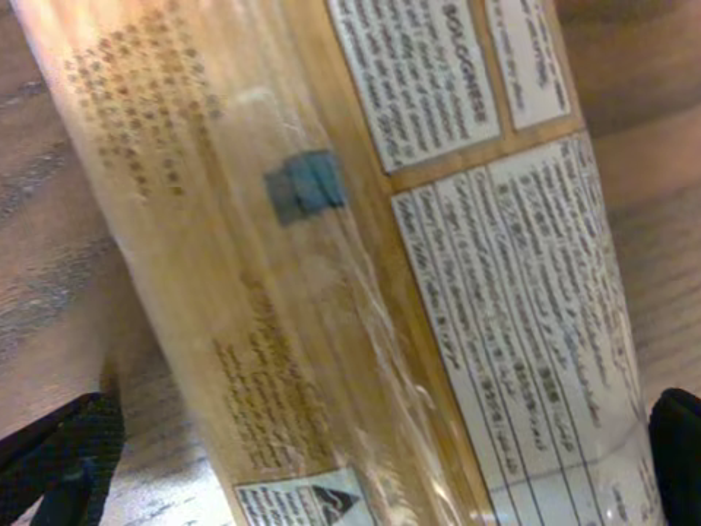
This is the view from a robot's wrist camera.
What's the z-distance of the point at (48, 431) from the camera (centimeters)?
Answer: 8.1 centimeters
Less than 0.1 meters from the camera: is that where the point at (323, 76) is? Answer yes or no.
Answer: yes
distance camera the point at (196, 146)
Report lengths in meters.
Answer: 0.069 meters
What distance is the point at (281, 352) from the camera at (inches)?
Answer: 2.8 inches
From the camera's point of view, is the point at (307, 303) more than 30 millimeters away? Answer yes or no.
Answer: yes
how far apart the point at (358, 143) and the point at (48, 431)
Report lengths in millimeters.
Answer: 68 millimeters
